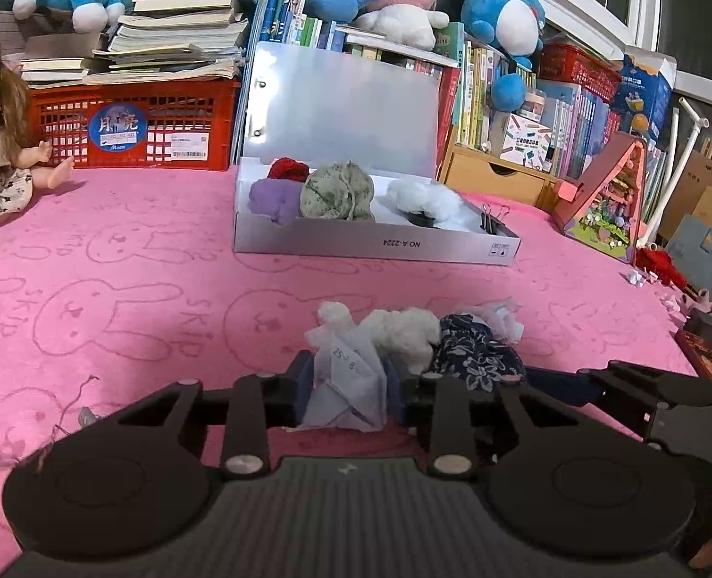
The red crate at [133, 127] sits 0.417 m from the camera.
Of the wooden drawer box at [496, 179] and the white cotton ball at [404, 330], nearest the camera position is the white cotton ball.
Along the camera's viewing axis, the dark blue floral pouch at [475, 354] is 0.179 m out.
